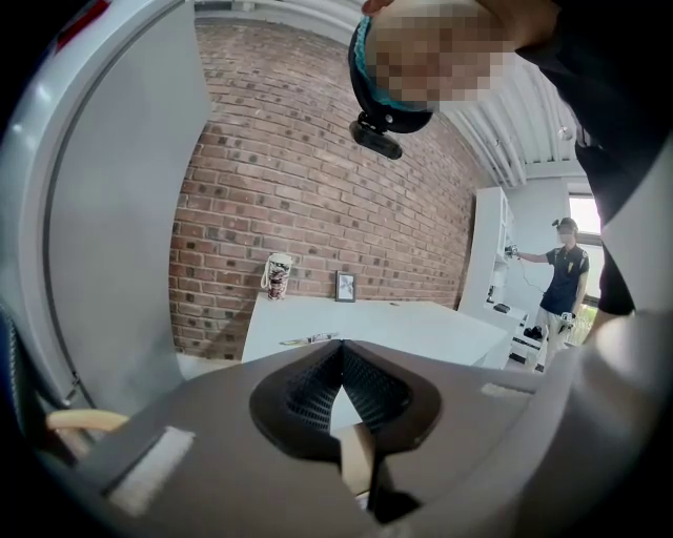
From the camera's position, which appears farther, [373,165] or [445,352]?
[373,165]

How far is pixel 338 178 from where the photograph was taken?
703mm

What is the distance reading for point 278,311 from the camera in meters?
0.509

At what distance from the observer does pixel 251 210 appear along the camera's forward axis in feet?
1.912

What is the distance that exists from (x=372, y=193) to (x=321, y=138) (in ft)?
1.246

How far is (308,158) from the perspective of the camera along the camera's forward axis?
2.072ft

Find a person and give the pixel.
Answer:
(565, 278)

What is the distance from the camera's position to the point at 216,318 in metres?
0.581

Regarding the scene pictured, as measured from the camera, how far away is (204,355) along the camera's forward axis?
57.0 cm

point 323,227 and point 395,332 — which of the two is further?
point 323,227

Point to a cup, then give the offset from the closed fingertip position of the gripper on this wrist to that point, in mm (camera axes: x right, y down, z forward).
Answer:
[277, 277], offset (-232, -8, 451)

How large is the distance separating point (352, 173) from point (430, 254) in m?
0.782

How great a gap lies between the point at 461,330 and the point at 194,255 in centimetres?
118.3

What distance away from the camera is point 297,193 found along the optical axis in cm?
64.4

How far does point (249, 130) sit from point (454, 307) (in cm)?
203.1

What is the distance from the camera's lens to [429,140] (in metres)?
0.915

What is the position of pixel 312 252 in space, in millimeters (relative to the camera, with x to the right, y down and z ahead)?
(-115, -59, 717)

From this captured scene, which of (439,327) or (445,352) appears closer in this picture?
(445,352)

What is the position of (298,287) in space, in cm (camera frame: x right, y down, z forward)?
(-18.4, 10.0, 71.3)
